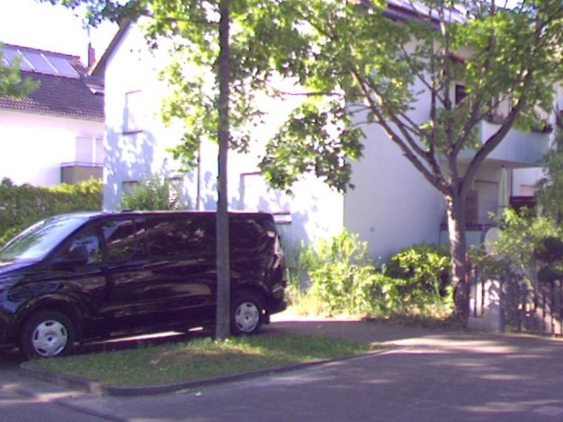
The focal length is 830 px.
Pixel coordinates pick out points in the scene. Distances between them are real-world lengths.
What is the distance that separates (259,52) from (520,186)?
13940 mm

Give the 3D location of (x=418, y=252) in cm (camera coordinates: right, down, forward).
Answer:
(320, 94, 1915)

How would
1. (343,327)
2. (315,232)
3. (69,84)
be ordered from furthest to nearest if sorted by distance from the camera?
(69,84), (315,232), (343,327)

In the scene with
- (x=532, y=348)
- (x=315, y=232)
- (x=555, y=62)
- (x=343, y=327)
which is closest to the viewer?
(x=532, y=348)

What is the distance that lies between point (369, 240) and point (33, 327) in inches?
405

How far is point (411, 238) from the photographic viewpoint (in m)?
20.7

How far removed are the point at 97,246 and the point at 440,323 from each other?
18.0 ft

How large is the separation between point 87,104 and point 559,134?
2325 centimetres

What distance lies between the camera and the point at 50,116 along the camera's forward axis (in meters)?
37.5

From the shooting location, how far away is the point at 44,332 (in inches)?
432

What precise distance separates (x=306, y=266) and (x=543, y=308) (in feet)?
21.1

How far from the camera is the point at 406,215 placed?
20599 millimetres

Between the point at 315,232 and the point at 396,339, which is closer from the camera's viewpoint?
the point at 396,339

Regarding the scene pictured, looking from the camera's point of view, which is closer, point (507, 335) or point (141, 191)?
point (507, 335)

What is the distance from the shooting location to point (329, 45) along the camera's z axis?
12.7m

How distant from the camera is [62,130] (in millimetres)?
38547

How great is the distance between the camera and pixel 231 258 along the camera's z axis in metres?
10.9

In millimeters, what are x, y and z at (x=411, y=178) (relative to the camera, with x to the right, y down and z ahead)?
(3286, -807, 20731)

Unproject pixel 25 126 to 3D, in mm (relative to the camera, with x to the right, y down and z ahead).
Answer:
(-10758, -3491, 37584)

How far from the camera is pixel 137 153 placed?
86.4ft

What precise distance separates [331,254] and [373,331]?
522cm

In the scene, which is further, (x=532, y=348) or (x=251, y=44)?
(x=251, y=44)

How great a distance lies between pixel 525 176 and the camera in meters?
24.1
